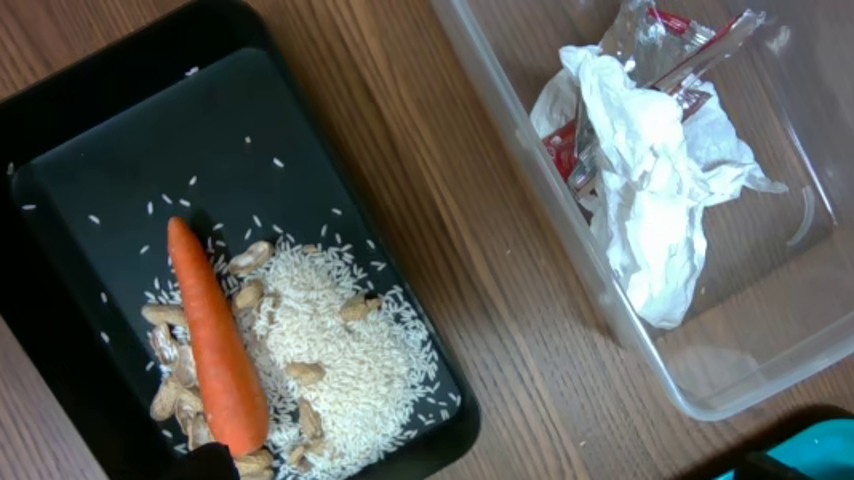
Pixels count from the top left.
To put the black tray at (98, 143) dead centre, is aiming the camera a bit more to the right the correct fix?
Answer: no
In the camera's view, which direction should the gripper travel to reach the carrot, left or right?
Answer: left
